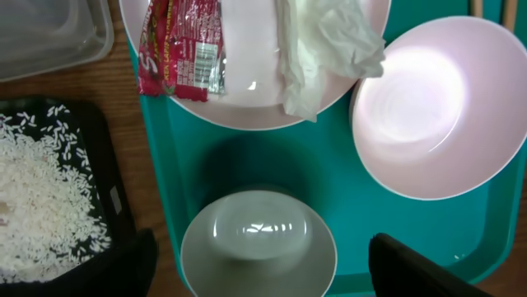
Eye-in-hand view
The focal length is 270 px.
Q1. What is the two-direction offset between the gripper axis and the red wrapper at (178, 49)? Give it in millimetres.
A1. left 61 millimetres, up 52 millimetres

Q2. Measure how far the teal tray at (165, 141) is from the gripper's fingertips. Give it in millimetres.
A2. around 158 millimetres

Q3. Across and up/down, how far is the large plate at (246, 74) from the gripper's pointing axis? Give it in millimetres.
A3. left 13 millimetres, up 32 millimetres

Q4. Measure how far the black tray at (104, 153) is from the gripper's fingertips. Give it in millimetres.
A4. around 180 millimetres

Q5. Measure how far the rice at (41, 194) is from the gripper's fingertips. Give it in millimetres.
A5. around 246 millimetres

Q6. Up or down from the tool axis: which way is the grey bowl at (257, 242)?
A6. down

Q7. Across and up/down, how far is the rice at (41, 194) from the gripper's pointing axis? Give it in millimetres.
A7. left 200 millimetres, down 69 millimetres

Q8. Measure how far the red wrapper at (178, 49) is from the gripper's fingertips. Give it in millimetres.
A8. around 153 millimetres

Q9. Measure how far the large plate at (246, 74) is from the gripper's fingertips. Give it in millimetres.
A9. around 148 millimetres

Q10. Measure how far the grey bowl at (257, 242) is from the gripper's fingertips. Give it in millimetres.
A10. around 166 millimetres

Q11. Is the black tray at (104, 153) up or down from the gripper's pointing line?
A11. down

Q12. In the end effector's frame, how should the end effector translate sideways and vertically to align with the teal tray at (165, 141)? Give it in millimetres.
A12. left 83 millimetres, down 21 millimetres

